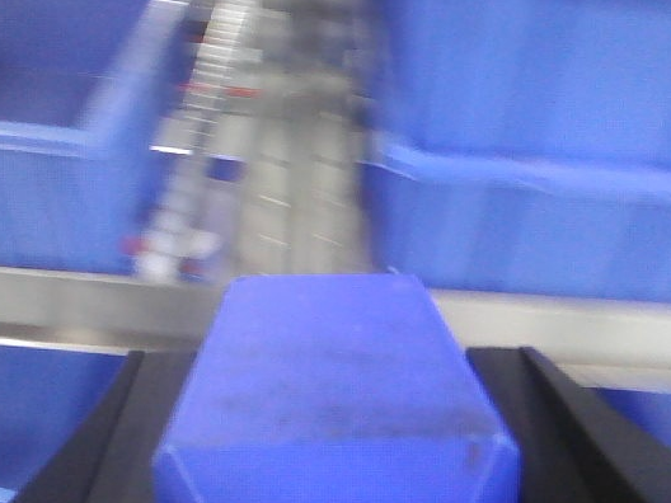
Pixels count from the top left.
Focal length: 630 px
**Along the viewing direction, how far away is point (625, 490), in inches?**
That's 2.9 inches.

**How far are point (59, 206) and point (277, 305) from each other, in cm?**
I get 48.4 centimeters.

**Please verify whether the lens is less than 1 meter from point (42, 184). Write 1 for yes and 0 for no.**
1

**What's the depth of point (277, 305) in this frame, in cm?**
About 11.1 centimeters.

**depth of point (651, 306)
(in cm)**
I'd say 61.5 centimeters.

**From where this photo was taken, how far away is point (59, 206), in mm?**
536 millimeters.

